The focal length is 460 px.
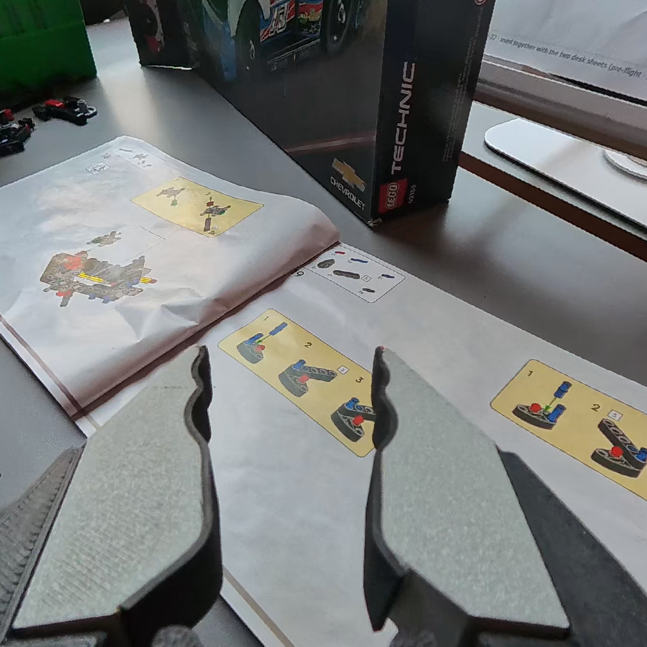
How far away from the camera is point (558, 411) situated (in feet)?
0.687

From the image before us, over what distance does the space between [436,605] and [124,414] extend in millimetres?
74

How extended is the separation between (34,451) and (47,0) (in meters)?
0.505

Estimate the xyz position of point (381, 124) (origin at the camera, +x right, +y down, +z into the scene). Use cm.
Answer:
(3.0, -10.8, 28.3)

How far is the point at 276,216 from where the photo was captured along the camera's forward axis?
30.5 centimetres

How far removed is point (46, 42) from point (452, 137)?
1.513 ft

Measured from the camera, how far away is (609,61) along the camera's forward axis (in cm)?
27.7

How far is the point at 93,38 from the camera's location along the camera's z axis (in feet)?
2.209

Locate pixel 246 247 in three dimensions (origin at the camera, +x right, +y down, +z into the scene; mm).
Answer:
(-48, -42, 283)

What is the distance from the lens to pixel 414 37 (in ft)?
0.860

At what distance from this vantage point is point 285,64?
1.199 ft

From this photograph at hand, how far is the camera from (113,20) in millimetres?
735

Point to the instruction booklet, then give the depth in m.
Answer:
(125, 273), 0.279 m

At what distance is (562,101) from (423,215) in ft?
0.308

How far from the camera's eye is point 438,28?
26.6 centimetres

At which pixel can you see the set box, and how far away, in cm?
(314,26), 31.7 cm
